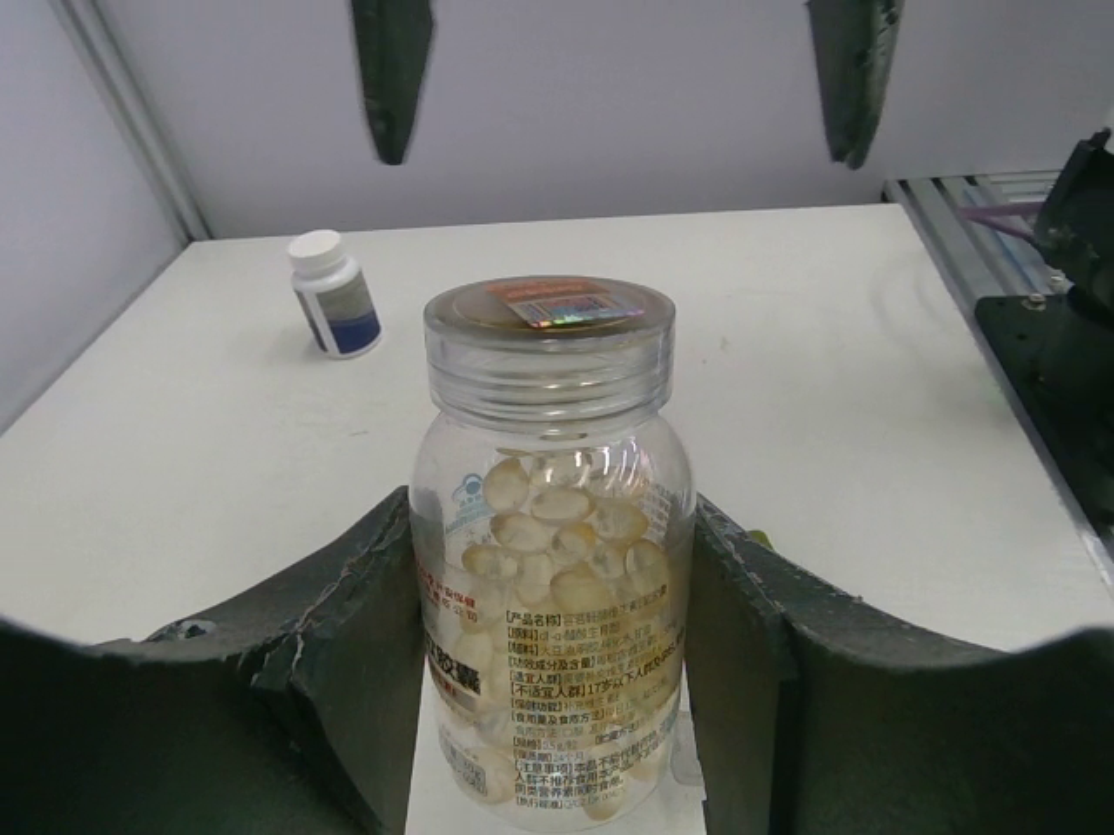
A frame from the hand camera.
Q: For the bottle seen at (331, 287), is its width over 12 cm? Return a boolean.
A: false
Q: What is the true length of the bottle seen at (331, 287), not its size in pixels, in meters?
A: Best guess, 0.092 m.
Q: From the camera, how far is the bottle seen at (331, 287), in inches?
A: Around 19.0 in.
